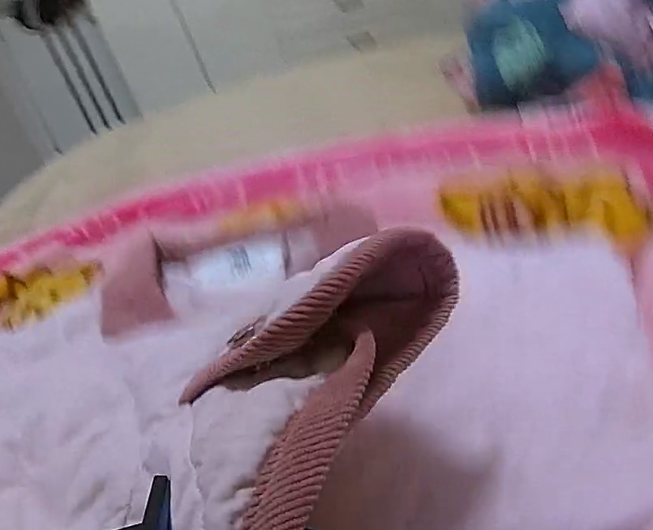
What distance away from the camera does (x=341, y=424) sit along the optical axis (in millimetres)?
99

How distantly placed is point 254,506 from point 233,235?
403 mm

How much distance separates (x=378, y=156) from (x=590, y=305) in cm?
41.2

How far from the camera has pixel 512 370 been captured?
0.219 meters

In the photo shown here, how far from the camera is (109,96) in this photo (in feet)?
9.834

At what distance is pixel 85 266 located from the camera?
0.566 metres

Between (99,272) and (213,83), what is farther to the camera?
(213,83)

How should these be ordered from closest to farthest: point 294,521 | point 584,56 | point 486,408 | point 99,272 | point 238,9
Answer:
1. point 294,521
2. point 486,408
3. point 99,272
4. point 584,56
5. point 238,9

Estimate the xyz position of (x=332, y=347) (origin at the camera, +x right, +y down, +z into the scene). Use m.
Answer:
(0.002, 0.020, 0.122)

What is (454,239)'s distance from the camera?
16.82 inches

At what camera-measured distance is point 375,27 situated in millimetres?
2375

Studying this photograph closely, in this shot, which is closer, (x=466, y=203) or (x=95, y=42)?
(x=466, y=203)

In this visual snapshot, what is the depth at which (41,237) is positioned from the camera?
68.8 centimetres

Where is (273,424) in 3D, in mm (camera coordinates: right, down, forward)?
(-11, 34, 102)

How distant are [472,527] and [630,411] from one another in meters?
0.094

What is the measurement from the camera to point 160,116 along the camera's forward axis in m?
1.452

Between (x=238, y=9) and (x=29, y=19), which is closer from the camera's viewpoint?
(x=238, y=9)

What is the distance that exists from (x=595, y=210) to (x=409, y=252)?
369 mm

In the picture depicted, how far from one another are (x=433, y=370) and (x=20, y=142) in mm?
3524

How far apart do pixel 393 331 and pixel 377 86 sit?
1.019 m

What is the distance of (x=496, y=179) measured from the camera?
1.640 ft

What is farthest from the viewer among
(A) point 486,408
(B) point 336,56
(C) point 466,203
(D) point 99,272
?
(B) point 336,56

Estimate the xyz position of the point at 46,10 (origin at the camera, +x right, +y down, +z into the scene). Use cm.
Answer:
(-163.0, -175.1, 254.5)
